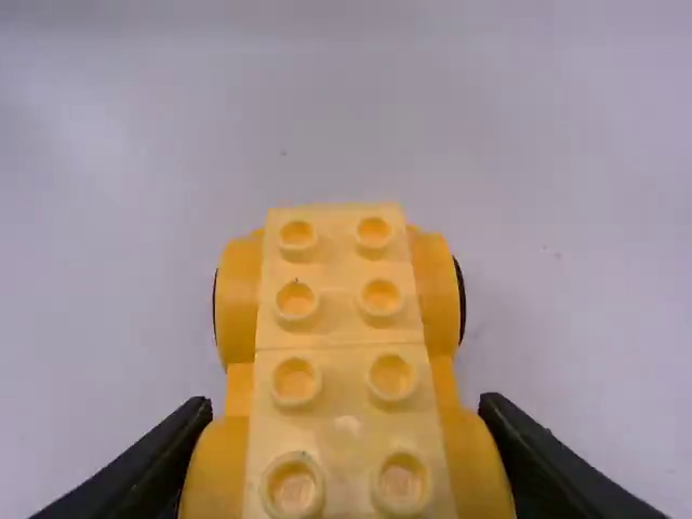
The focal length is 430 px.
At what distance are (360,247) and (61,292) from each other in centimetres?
10.7

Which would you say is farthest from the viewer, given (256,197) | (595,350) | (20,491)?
(256,197)

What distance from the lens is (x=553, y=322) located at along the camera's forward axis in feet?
0.424

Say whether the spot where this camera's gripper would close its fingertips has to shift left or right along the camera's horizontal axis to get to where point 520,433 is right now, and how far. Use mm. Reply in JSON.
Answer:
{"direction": "right", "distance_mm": 29}

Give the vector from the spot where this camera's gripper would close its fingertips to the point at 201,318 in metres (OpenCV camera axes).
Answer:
(-0.045, -0.018, 0.034)

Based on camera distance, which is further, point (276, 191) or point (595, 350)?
point (276, 191)

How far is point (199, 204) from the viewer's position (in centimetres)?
15.7

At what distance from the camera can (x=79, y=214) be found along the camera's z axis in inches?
6.06

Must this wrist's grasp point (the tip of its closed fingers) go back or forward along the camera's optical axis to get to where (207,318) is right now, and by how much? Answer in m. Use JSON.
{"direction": "forward", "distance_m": 0.034}

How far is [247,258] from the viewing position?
0.297ft

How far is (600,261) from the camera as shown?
14.3 centimetres

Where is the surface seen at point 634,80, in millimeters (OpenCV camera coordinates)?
(144, -92, 211)

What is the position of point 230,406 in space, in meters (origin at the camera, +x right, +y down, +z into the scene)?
(-0.023, 0.027, 0.082)

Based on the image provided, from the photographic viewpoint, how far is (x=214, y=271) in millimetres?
139

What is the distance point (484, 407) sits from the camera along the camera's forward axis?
0.088m

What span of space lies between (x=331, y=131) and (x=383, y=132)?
2.2cm

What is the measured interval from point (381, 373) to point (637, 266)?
117 millimetres

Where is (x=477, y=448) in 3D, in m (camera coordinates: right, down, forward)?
(0.022, 0.031, 0.071)

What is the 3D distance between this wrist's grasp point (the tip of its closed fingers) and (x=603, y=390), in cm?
7.4

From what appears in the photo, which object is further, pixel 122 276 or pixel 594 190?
pixel 594 190

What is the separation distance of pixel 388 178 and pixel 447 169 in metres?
0.025

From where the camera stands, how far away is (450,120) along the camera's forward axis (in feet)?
0.620

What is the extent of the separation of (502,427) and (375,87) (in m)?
0.172

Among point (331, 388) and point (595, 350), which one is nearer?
point (331, 388)

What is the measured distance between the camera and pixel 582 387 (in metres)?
0.117

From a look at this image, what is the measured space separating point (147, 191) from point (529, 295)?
142mm

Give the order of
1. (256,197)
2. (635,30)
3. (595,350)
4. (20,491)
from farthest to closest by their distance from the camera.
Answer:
(635,30) → (256,197) → (595,350) → (20,491)
